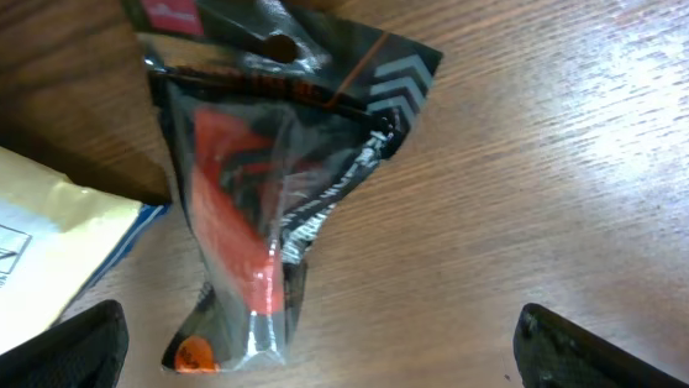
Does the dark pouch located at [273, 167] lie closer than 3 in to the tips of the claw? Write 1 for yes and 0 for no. 1
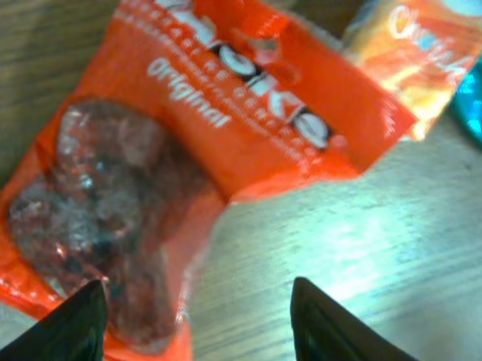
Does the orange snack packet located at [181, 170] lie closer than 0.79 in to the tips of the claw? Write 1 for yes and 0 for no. 0
